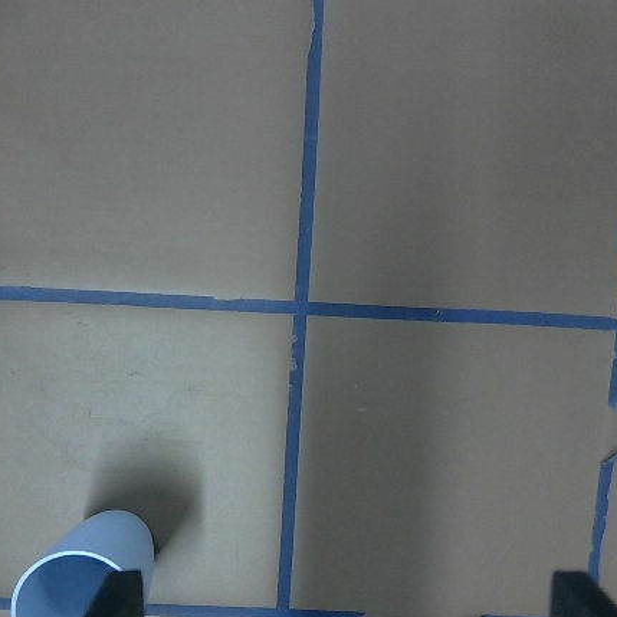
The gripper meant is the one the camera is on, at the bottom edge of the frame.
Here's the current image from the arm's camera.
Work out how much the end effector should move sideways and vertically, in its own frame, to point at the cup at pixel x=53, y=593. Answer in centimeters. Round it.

Left 17cm, down 14cm.

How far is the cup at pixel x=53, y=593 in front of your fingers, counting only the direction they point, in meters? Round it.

Around 0.27m.

